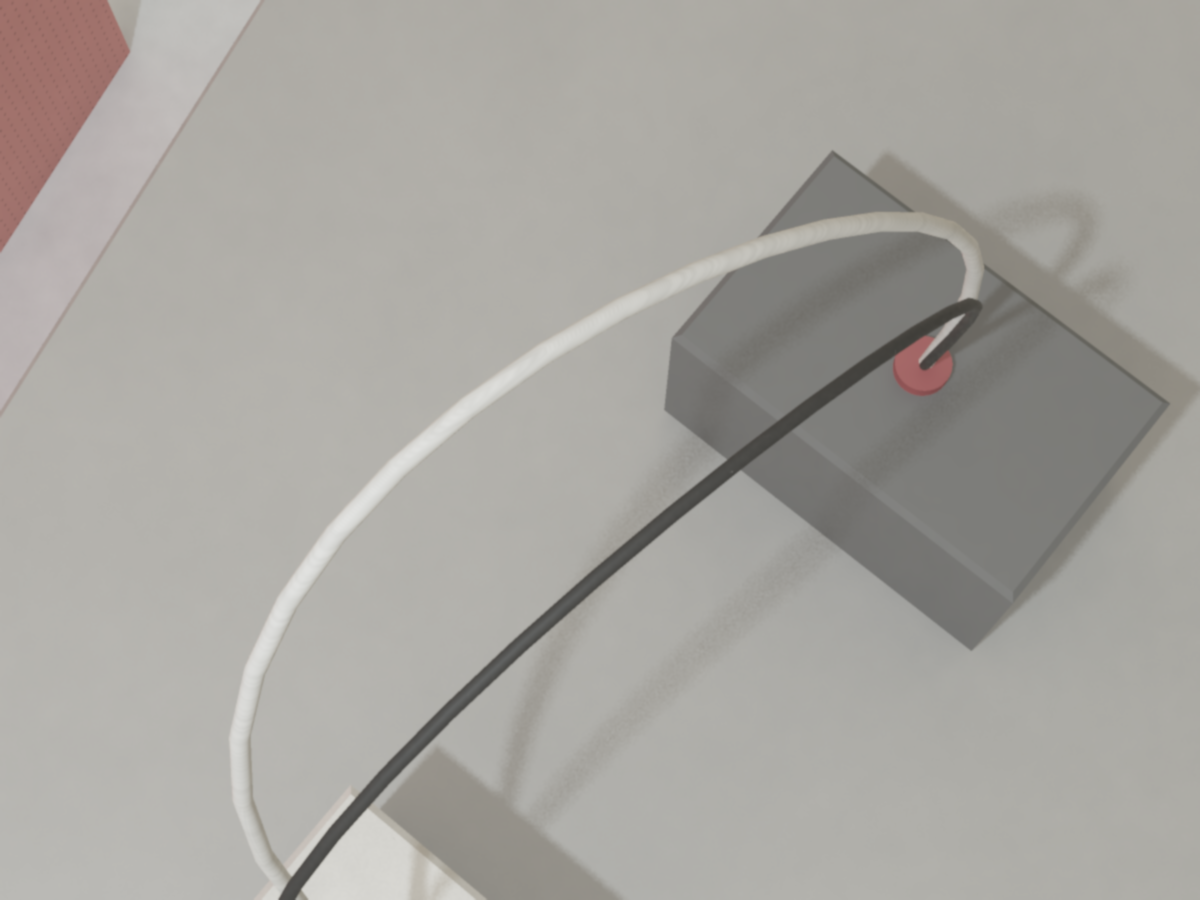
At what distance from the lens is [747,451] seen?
433 mm

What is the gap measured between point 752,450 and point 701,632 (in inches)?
11.72

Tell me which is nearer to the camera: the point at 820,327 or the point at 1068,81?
the point at 820,327

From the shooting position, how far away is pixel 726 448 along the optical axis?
72.8cm

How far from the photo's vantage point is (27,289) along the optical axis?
1575mm

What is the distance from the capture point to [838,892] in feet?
2.313

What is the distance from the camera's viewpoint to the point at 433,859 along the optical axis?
0.635m

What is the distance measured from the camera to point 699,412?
0.715 m

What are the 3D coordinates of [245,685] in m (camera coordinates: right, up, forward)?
(-0.070, -0.046, 0.461)

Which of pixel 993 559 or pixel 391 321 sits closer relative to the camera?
pixel 993 559

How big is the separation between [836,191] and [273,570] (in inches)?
8.26

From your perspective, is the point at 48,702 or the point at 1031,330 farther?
the point at 48,702

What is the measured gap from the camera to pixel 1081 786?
71.3 centimetres

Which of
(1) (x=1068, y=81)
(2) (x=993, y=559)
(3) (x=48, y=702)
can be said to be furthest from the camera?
(1) (x=1068, y=81)

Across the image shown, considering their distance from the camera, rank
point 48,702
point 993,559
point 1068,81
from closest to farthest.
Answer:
point 993,559 → point 48,702 → point 1068,81

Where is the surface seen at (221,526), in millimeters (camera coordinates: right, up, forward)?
(-118, -24, 734)

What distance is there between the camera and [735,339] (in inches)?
26.33

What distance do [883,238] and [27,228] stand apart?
102.7cm

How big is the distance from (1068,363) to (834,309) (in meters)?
0.068

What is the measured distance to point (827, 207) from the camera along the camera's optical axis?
679 millimetres

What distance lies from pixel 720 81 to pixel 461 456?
0.501ft

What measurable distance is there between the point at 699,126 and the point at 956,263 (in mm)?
129

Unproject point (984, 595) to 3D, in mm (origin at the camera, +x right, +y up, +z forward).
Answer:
(109, -41, 664)
